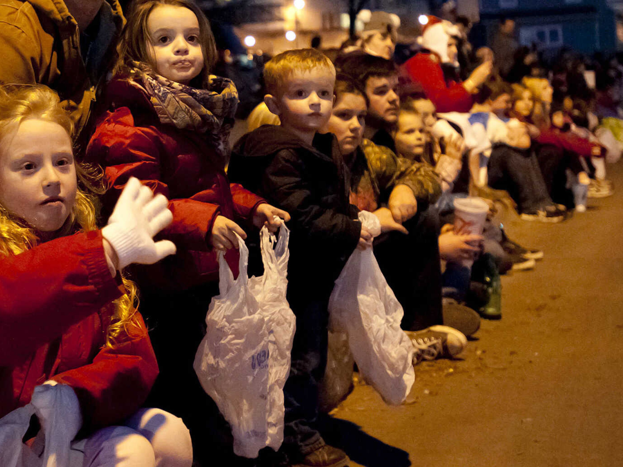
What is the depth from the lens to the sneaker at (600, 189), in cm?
806.2
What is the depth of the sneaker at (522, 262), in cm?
523.8
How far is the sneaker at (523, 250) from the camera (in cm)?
542.6
